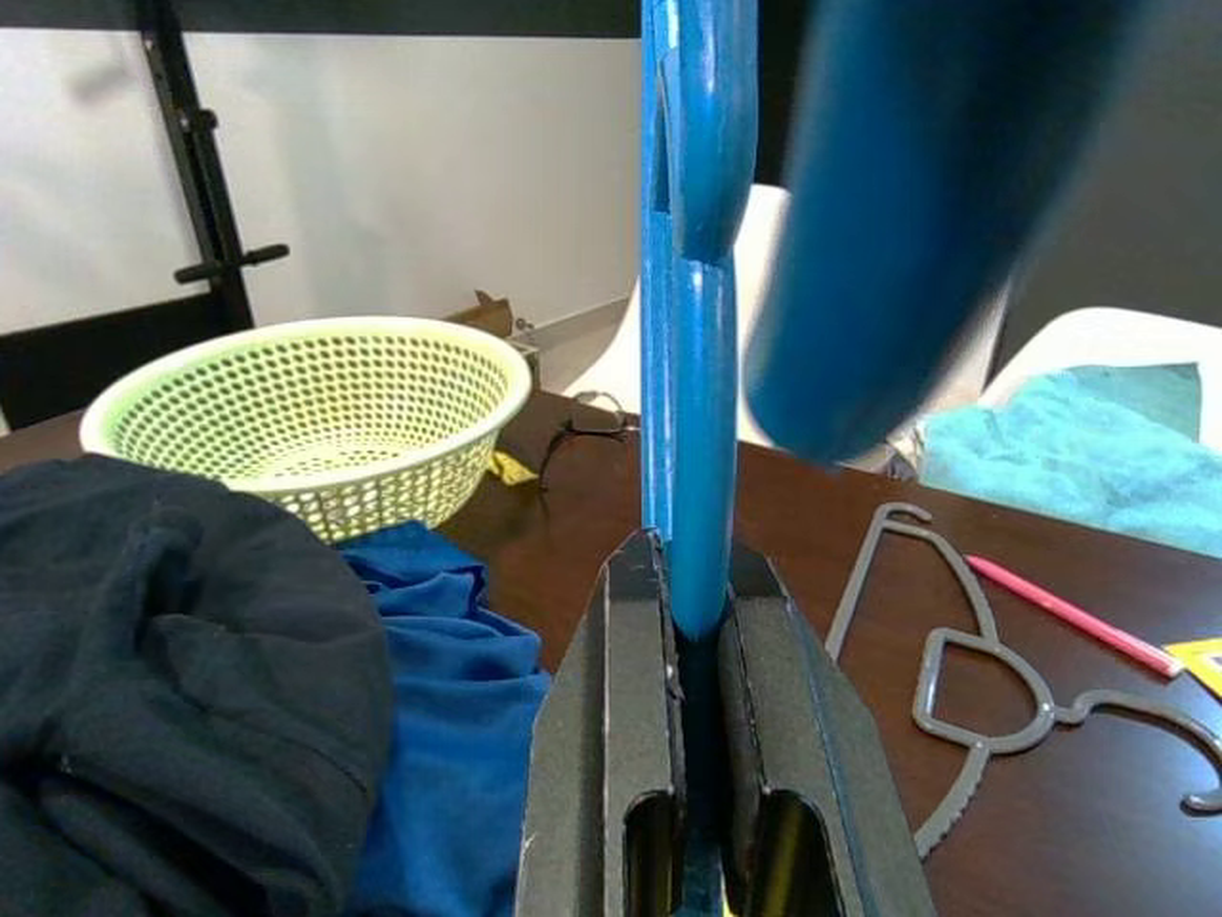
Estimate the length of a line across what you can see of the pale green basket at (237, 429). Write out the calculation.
Physical size ≈ 26.0 cm
Endpoints: (81, 429), (499, 429)
Apparent size = 499 - 81 = 418 px
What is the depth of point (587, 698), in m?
0.075
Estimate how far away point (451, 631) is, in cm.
36.5
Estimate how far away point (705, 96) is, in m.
0.069
